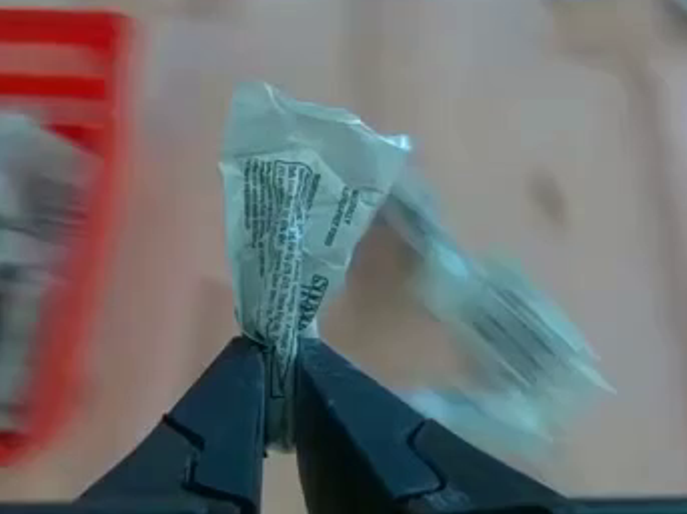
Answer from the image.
How far is the point at (479, 15) from me, looking through this camera?
~11.9 inches
Identify whichever of the point at (437, 445) and the point at (507, 407) lies farther from the camera.
the point at (507, 407)
For this image, determine the depth of the point at (31, 119).
~9.3 inches
How far from the camera would you say the point at (521, 441) is?
~8.4 inches
What's the depth to the point at (513, 347)?
~8.9 inches
